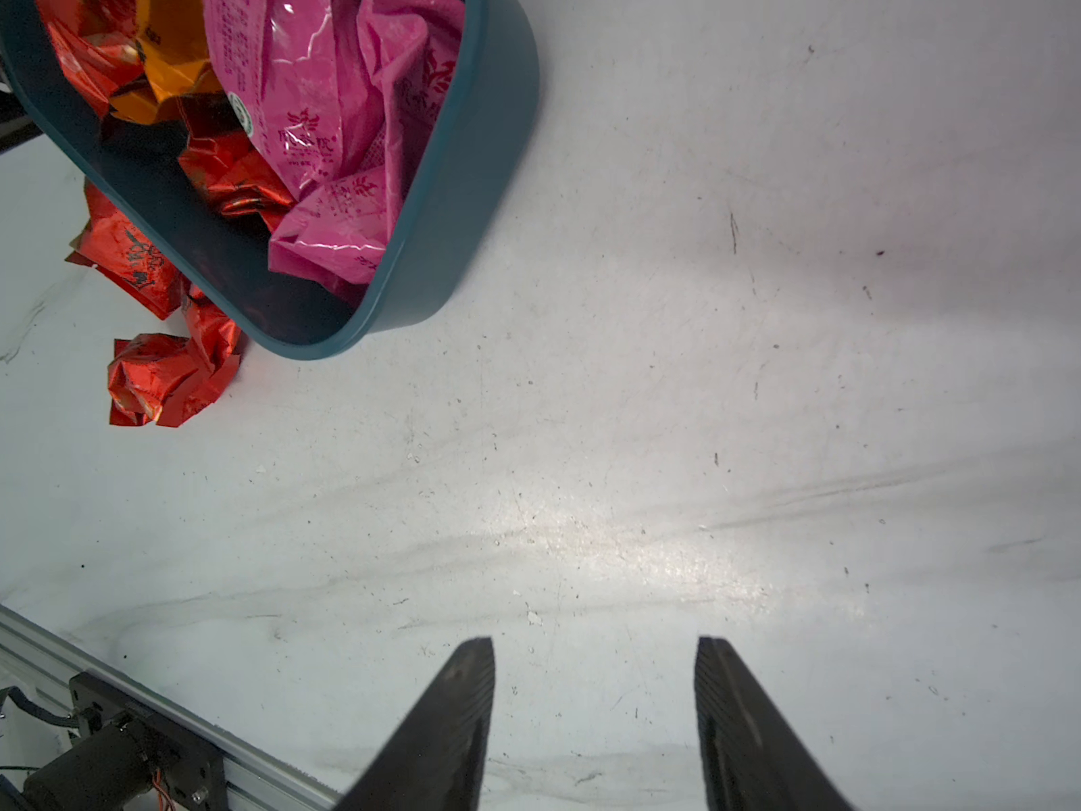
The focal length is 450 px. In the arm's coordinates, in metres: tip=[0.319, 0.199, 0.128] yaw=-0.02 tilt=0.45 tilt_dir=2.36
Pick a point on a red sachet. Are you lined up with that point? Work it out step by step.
Red sachet: at (113, 246)
Where the gripper would land: (685, 490)
Gap right in the image: about -0.303 m
Gap up in the image: about 0.103 m
Image right, in the arm's axes = (cos(yaw), sin(yaw)) = (cos(-0.02), sin(-0.02)) = (1.000, -0.020)
Image up, in the arm's axes = (-sin(yaw), cos(yaw)) = (0.020, 1.000)
Move = gap right * image right + gap up * image up = -0.303 * (1.000, -0.020) + 0.103 * (0.020, 1.000) = (-0.301, 0.109) m
New position = tip + move = (0.319, 0.199) + (-0.301, 0.109) = (0.018, 0.308) m
Distance to move = sqrt((-0.301)^2 + 0.109^2) = 0.320 m
Lined up (within 0.02 m)? 0.320 >= 0.02, so no
